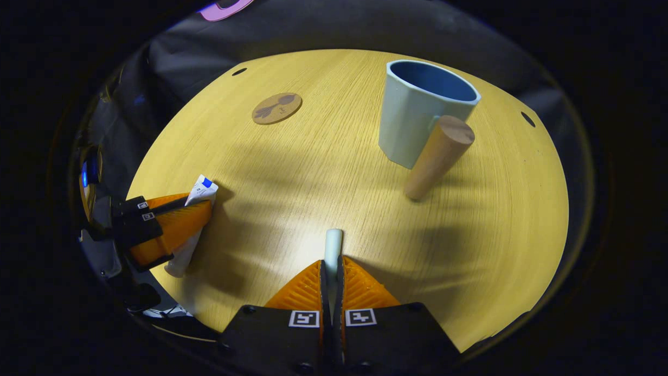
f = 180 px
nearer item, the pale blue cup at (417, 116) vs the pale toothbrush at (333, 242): pale blue cup
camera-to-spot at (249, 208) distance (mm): 174
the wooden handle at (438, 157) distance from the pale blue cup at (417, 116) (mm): 43
